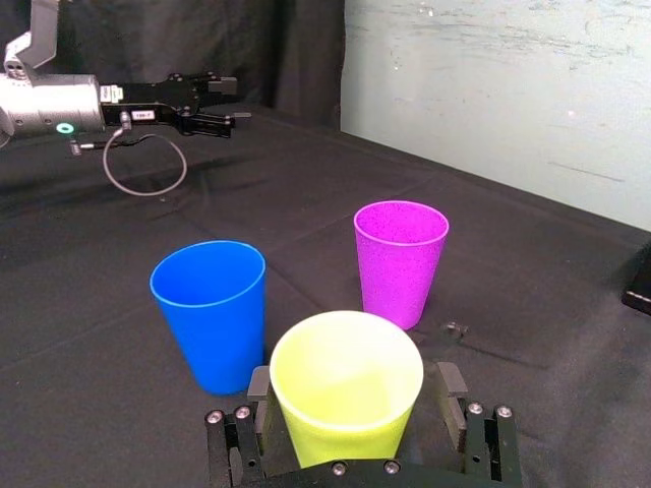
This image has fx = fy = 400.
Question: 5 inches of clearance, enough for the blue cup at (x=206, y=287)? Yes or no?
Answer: Yes.

